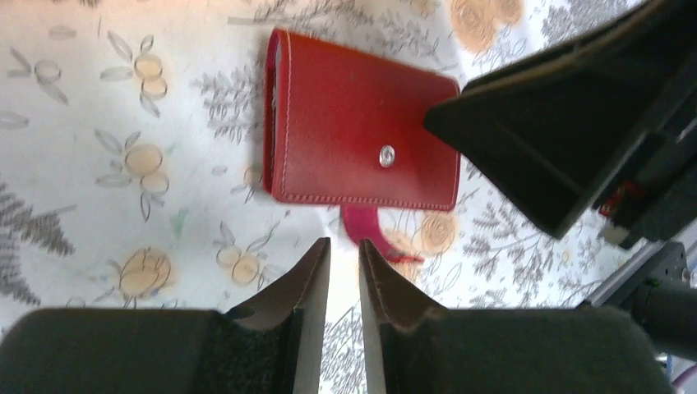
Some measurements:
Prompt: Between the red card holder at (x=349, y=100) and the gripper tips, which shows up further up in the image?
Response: The red card holder at (x=349, y=100)

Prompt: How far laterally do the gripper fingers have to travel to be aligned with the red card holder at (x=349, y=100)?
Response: 2 mm to the right

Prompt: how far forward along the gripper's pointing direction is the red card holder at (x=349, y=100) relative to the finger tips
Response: About 51 mm

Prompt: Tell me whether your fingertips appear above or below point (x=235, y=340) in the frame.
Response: Above

